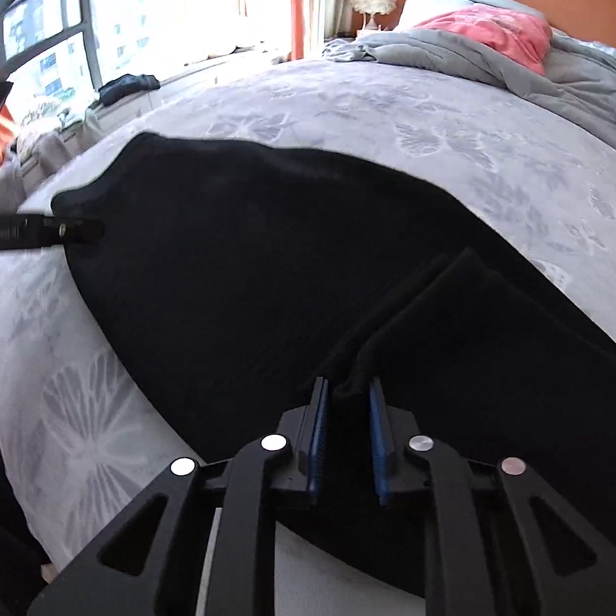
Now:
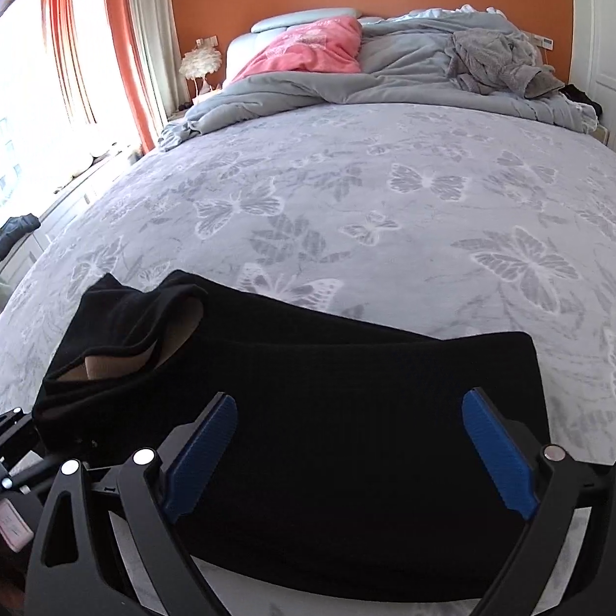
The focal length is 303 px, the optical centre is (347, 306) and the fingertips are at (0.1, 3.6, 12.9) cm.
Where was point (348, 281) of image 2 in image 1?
[575, 278]
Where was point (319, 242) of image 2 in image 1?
[542, 224]
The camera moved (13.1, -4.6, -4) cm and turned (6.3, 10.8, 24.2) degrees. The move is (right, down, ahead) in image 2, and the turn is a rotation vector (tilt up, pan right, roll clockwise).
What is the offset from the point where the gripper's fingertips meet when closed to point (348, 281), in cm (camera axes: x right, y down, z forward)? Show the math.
Same point in image 1: (575, 278)
Lens distortion: too large to triangulate
Estimated depth ≈ 28.0 cm
Right of the camera = (x − centre x) × depth / focal length = (348 − 347) × 28.0 / 303 = 0.1 cm
Down from the camera = (y − centre y) × depth / focal length = (281 − 306) × 28.0 / 303 = -2.3 cm
From the fingertips = (right, down, depth) − fingertips = (0.1, -2.3, 28.0) − (0.1, 3.6, 12.9) = (0.0, -5.9, 15.1) cm
If I closed now, would that point be between the fingertips? no
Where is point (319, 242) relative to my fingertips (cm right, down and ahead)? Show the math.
Same point in image 1: (542, 224)
Lens distortion: too large to triangulate
Estimated depth ≈ 32.4 cm
Right of the camera = (x − centre x) × depth / focal length = (319 − 347) × 32.4 / 303 = -3.0 cm
Down from the camera = (y − centre y) × depth / focal length = (242 − 306) × 32.4 / 303 = -6.8 cm
From the fingertips = (right, down, depth) − fingertips = (-3.0, -6.8, 32.4) − (0.1, 3.6, 12.9) = (-3.1, -10.4, 19.5) cm
If I closed now, would that point be between the fingertips? no
